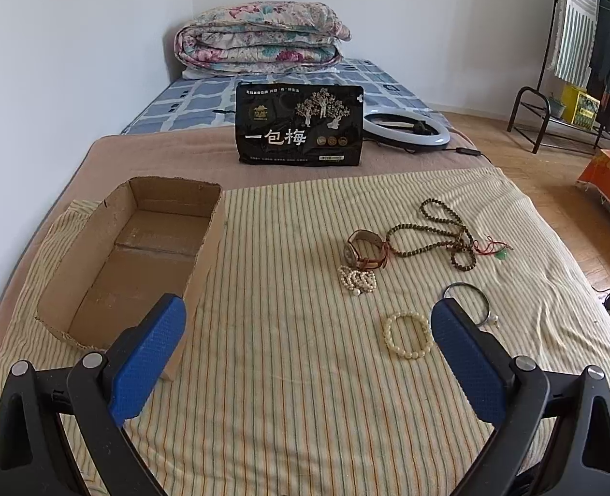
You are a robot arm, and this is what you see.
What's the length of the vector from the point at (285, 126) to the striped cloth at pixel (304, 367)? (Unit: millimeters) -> 409
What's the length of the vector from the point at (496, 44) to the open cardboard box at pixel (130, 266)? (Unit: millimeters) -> 2330
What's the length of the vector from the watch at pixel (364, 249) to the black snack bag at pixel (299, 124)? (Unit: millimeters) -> 267
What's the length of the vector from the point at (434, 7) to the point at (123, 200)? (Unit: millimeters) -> 1920
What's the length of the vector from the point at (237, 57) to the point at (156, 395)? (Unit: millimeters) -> 1207
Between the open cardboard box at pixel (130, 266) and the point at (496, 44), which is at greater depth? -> point at (496, 44)
